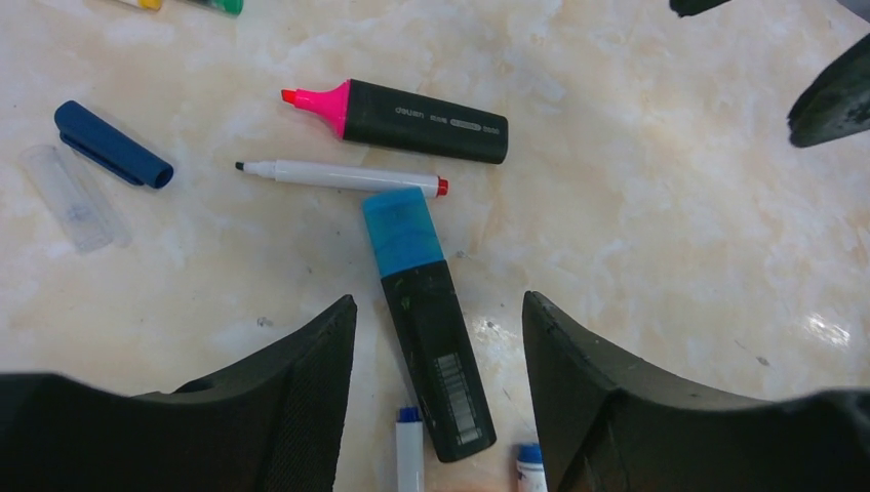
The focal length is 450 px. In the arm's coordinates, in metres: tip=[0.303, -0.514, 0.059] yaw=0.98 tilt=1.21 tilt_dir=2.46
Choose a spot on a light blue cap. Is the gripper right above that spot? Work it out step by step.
Light blue cap: pixel (403, 236)
Going straight down, the gripper lands at: (429, 314)
Error right in the picture ≈ -0.011 m
Error up in the picture ≈ 0.030 m
Picture right, in the arm's axes = (cos(yaw), sin(yaw)) = (cos(0.98), sin(0.98)) = (0.557, 0.830)
Picture up, in the arm's axes = (-sin(yaw), cos(yaw)) = (-0.830, 0.557)
Move = error right * picture right + error up * picture up = -0.011 * (0.557, 0.830) + 0.030 * (-0.830, 0.557) = (-0.031, 0.008) m
Goal = tip + move = (0.303, -0.514) + (-0.031, 0.008) = (0.272, -0.506) m
Distance to move = sqrt((-0.031)^2 + 0.008^2) = 0.032 m
Lined up (within 0.02 m)? 0.032 >= 0.02, so no
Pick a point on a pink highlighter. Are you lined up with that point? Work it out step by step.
Pink highlighter: pixel (376, 115)
Going straight down, the gripper lands at: (429, 314)
Error right in the picture ≈ -0.025 m
Error up in the picture ≈ 0.081 m
Picture right, in the arm's axes = (cos(yaw), sin(yaw)) = (cos(0.98), sin(0.98)) = (0.557, 0.830)
Picture up, in the arm's axes = (-sin(yaw), cos(yaw)) = (-0.830, 0.557)
Move = error right * picture right + error up * picture up = -0.025 * (0.557, 0.830) + 0.081 * (-0.830, 0.557) = (-0.081, 0.024) m
Goal = tip + move = (0.303, -0.514) + (-0.081, 0.024) = (0.222, -0.490) m
Distance to move = sqrt((-0.081)^2 + 0.024^2) = 0.084 m
Lined up (within 0.02 m)? 0.084 >= 0.02, so no
